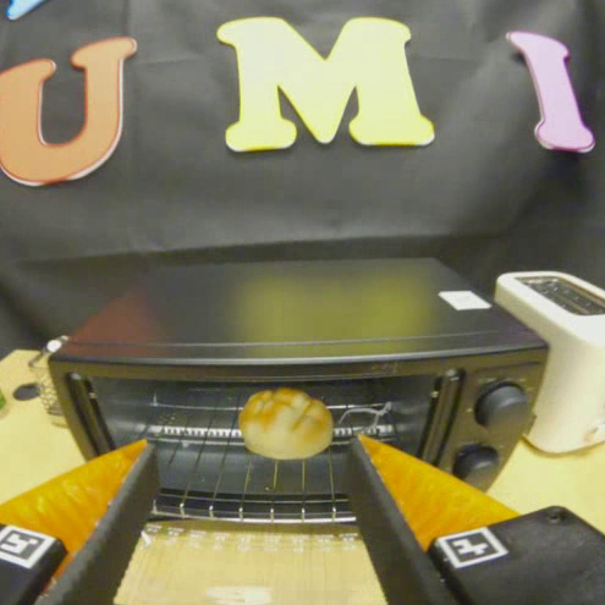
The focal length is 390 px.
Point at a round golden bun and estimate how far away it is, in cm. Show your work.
Position in the image: (285, 423)
Opposite edges: (238, 424), (333, 424)
Size in the image = 333 - 238 = 95 px
Real size ≈ 7.2 cm
Distance = focal length × real size / size in the image = 390 × 7.2 / 95 = 29.6 cm
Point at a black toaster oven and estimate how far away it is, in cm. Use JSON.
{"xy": [306, 361], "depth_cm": 21.0}
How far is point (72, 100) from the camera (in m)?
0.56
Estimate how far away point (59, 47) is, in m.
0.53
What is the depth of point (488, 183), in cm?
57.0
